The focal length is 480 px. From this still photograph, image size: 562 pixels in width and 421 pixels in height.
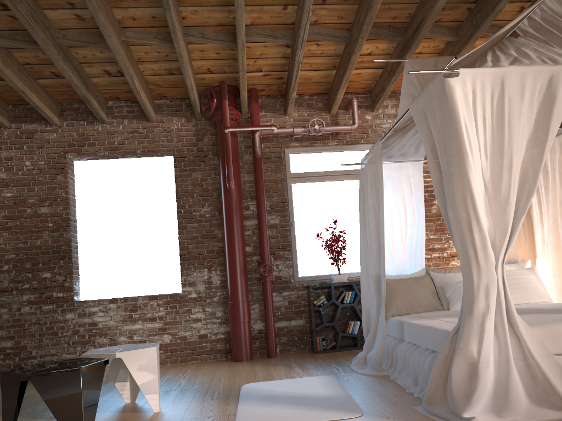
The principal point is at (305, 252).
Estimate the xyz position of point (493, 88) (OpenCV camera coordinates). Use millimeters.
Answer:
(1139, -997, 2944)

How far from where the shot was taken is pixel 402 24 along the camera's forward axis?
500cm

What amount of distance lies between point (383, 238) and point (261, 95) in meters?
3.08

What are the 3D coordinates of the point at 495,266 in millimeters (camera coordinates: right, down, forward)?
(1148, 83, 2920)

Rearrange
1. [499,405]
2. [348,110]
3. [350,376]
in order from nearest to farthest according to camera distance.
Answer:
[499,405] < [350,376] < [348,110]

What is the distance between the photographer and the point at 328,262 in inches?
252

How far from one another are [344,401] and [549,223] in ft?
9.87

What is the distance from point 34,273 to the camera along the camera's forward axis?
5.91 metres

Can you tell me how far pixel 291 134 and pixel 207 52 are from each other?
139 centimetres

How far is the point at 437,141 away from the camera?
10.2ft

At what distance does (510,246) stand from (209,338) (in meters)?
4.16

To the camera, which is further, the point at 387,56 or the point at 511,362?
the point at 387,56

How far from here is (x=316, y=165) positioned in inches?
255

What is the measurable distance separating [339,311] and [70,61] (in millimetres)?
4024

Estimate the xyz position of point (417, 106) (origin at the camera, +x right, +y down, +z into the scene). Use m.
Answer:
(0.78, -1.02, 3.37)

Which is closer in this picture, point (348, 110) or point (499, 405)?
point (499, 405)

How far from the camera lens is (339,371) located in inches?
183

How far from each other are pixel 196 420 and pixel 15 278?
152 inches

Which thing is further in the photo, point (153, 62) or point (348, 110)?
point (348, 110)

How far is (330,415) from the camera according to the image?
10.3ft

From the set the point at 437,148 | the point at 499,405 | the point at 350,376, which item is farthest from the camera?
the point at 350,376

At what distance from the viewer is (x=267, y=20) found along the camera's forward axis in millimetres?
4709

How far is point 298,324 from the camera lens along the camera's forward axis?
6212 mm
